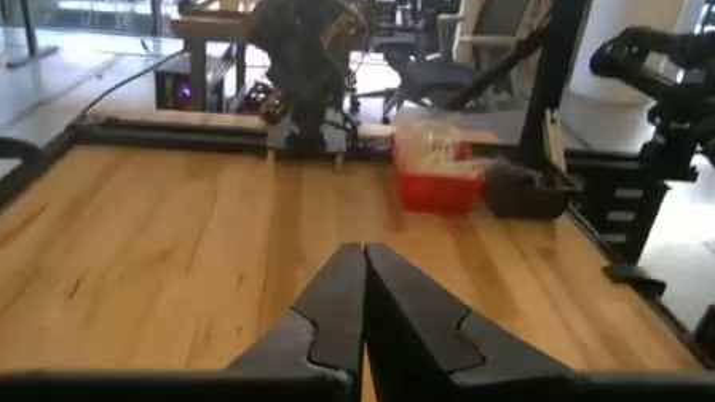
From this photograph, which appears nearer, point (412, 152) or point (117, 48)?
point (412, 152)

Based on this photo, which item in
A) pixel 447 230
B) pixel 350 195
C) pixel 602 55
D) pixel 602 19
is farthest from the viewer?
pixel 602 19

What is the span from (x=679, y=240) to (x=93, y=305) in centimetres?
262.3

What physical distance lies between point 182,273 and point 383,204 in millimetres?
293

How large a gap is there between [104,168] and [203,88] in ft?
4.852

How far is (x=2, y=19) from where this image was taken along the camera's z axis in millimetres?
4137

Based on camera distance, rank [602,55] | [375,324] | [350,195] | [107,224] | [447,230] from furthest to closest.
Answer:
[602,55] > [350,195] > [447,230] > [107,224] > [375,324]

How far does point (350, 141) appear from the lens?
835 mm

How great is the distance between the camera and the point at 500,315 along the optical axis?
1.731ft

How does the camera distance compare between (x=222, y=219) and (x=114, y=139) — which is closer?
(x=222, y=219)

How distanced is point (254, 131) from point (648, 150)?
0.674 m

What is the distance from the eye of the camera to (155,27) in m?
4.363

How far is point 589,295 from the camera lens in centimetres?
57.3

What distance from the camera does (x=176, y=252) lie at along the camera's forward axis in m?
0.559

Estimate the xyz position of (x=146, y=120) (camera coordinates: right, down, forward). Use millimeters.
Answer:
(-367, -140, 867)

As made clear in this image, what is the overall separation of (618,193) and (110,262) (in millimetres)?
782

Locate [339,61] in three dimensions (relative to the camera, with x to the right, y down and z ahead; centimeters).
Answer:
(-2.3, -17.2, 62.8)

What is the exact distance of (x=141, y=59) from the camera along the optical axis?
4380mm

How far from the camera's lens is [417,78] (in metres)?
2.774

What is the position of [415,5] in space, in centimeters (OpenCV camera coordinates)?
(24.8, -84.3, 220.7)

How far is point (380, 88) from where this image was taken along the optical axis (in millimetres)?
3671

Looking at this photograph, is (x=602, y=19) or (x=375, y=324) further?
(x=602, y=19)

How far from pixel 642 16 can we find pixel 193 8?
3.568m
